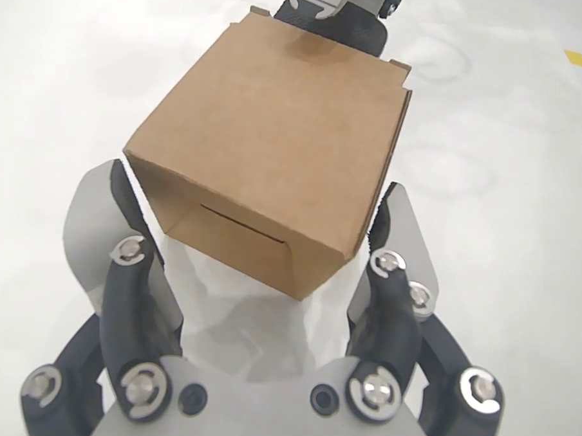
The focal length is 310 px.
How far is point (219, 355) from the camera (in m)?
0.14
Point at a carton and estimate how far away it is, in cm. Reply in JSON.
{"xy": [273, 135], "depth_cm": 10.6}
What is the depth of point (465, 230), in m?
0.18
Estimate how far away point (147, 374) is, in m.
0.06
